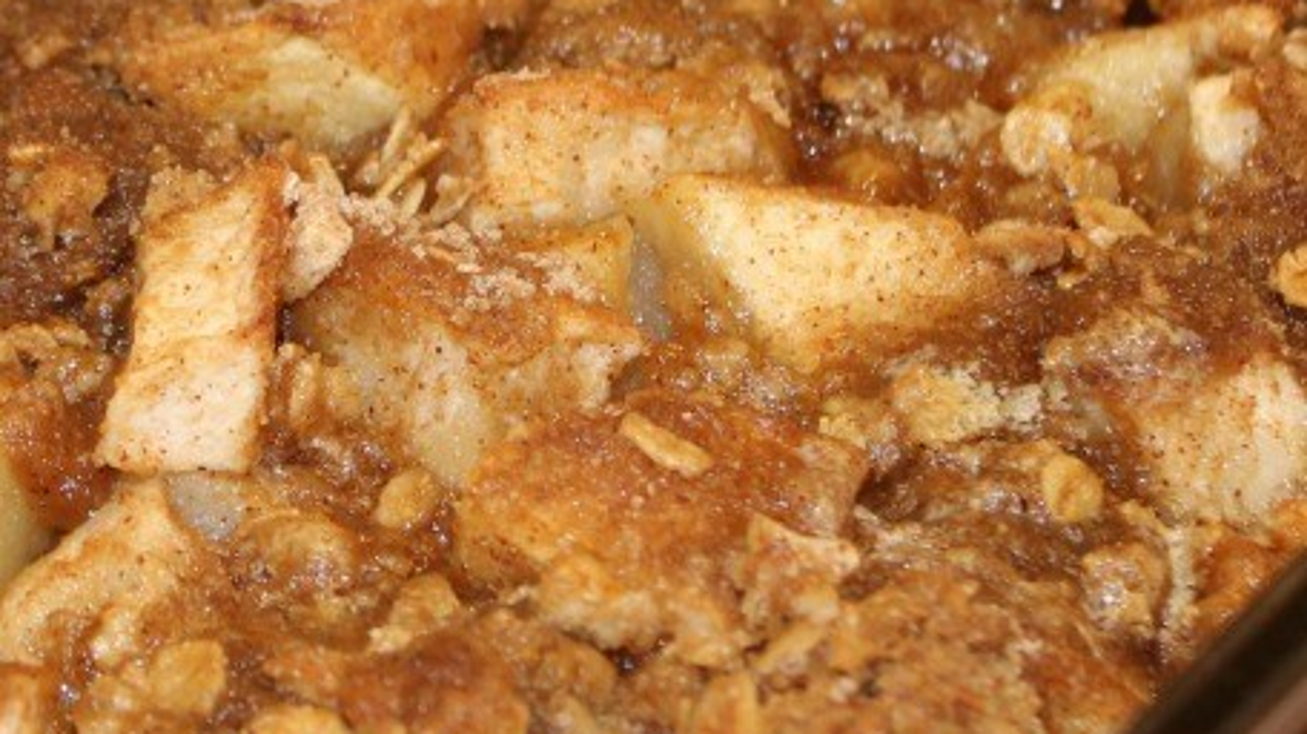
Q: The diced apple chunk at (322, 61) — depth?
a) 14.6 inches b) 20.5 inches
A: a
